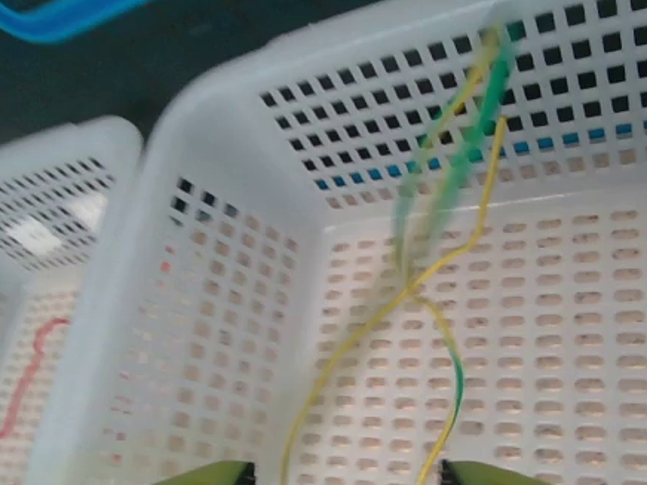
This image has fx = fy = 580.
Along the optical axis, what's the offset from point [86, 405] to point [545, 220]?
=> About 1.7 inches.
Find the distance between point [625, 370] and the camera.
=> About 8.7 inches.
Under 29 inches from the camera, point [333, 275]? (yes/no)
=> Yes.
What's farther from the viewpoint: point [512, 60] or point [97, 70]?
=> Point [97, 70].
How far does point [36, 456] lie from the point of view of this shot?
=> About 8.8 inches.
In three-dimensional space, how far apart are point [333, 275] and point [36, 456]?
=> About 6.4 inches.
